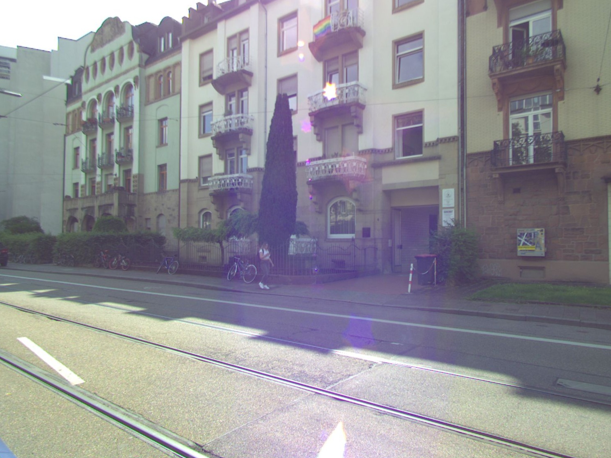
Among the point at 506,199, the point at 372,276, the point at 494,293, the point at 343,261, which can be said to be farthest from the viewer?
the point at 343,261

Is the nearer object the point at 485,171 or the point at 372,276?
the point at 485,171

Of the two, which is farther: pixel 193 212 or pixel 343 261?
pixel 193 212

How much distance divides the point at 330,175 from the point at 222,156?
9.36m

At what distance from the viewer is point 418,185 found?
18042 mm

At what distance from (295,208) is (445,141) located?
6.94m

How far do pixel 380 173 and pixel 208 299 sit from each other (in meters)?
10.8

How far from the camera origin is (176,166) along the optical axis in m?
29.8

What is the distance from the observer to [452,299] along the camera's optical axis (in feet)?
37.1

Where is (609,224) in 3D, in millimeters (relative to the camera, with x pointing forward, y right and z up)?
(13973, 10445, 160)

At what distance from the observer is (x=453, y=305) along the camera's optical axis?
10.4m

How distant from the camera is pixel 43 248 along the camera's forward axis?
2988cm

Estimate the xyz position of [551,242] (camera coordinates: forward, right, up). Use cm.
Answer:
(1502, 908, -50)

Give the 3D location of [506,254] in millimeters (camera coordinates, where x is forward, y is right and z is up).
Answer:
(15945, 7860, -945)

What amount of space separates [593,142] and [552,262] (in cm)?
432

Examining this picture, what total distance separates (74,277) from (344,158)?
14.3 metres

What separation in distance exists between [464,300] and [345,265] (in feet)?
30.1

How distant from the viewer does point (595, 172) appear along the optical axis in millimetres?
14251

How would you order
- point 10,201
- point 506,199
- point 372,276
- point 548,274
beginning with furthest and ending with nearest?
point 10,201 → point 372,276 → point 506,199 → point 548,274

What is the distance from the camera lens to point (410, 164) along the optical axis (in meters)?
18.3

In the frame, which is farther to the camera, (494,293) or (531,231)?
(531,231)

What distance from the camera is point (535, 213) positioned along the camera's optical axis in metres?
15.4

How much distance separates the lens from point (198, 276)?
59.3ft
